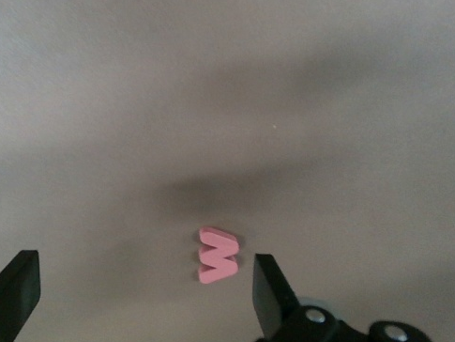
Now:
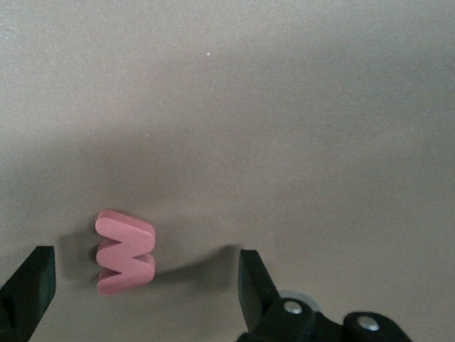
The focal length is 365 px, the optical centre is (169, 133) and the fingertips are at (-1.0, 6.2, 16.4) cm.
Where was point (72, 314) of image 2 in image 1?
[180, 296]
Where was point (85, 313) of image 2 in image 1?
[188, 295]
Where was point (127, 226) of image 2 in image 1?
[221, 237]
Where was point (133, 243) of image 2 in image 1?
[225, 248]
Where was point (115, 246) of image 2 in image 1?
[213, 250]
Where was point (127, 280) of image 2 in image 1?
[219, 273]
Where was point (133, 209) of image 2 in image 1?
[223, 225]
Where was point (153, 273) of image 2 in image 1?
[237, 268]
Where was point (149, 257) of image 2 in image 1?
[235, 258]
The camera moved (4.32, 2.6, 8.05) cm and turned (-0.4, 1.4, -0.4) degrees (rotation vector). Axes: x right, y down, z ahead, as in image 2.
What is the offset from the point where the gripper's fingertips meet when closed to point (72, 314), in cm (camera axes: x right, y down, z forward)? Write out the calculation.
Same point in image 1: (180, 296)
Lens distortion: small
Without the rotation = (180, 296) rotated by (0.4, -1.4, 0.4) degrees = (170, 293)
Disparity in x = 170 − 72 = 98 px
Pixels from centre = 170 − 169 = 1 px
Depth = (focal length × move right − pixels from centre × move ahead) ÷ disparity = (365 × 4.32 − 1 × 8.05) ÷ 98 = (1576.8 − 8.05) ÷ 98 = 1568.75 ÷ 98 = 16.0 cm
Right of the camera = (x − centre x) × depth ÷ focal length = (72 − 169) × 16.0 ÷ 365 = -4.3 cm
Down from the camera = (y − centre y) × depth ÷ focal length = (314 − 133) × 16.0 ÷ 365 = 7.9 cm
From the fingertips = (right, down, depth) − fingertips = (-4.3, 7.9, 16.0) − (-1.0, 6.2, 16.4) = (-3.3, 1.7, -0.4) cm
Between the fingers? maybe
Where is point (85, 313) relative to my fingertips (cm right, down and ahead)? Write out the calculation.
Same point in image 1: (188, 295)
Lens distortion: small
Without the rotation = (188, 295) rotated by (0.4, -1.4, 0.4) degrees = (178, 292)
Disparity in x = 178 − 85 = 93 px
Pixels from centre = 178 − 169 = 9 px
Depth = (focal length × move right − pixels from centre × move ahead) ÷ disparity = (365 × 4.32 − 9 × 8.05) ÷ 93 = (1576.8 − 72.45) ÷ 93 = 1504.35 ÷ 93 = 16.2 cm
Right of the camera = (x − centre x) × depth ÷ focal length = (85 − 169) × 16.2 ÷ 365 = -3.7 cm
Down from the camera = (y − centre y) × depth ÷ focal length = (313 − 133) × 16.2 ÷ 365 = 8.0 cm
From the fingertips = (right, down, depth) − fingertips = (-3.7, 8.0, 16.2) − (-1.0, 6.2, 16.4) = (-2.7, 1.8, -0.2) cm
Between the fingers? maybe
